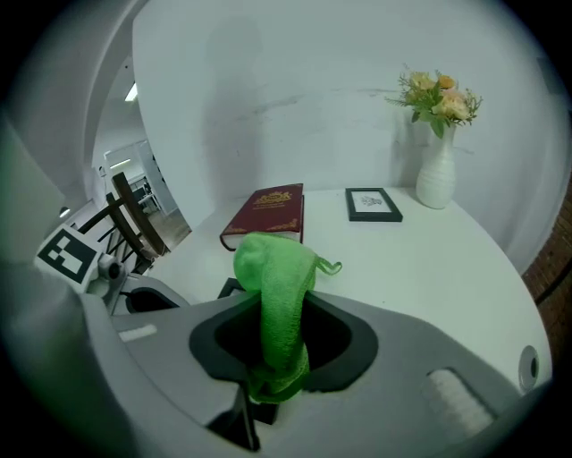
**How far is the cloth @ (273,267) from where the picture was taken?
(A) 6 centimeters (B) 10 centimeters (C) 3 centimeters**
B

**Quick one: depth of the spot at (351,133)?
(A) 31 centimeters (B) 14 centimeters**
A

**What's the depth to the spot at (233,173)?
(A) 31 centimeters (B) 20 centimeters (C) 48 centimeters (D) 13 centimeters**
C

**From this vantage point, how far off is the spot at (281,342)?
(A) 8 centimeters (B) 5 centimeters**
A

